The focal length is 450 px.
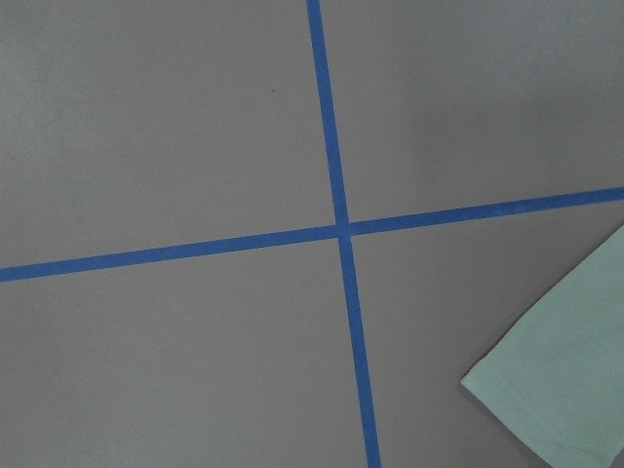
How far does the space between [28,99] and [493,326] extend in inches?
15.34

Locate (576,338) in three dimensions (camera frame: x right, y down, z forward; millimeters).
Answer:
(196, 76, 336)

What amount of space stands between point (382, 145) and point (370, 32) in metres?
0.09

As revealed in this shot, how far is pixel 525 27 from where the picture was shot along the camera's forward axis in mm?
352

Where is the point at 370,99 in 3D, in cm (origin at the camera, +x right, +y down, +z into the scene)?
(4.5, -10.5, 34.7)

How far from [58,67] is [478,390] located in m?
0.40

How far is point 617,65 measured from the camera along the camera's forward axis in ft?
1.16

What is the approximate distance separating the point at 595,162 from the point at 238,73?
282 mm

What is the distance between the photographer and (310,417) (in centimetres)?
33.3

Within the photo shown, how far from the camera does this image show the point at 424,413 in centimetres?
33.5

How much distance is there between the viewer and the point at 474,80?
349 millimetres

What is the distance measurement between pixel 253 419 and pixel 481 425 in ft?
0.55

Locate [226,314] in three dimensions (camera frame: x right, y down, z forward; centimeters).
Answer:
(-6.3, 5.8, 33.6)

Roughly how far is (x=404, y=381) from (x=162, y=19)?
1.082 feet

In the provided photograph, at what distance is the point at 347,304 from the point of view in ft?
1.11

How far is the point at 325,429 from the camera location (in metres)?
0.33

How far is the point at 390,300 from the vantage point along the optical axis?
1.112 ft

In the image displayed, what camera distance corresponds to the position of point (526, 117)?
349 mm
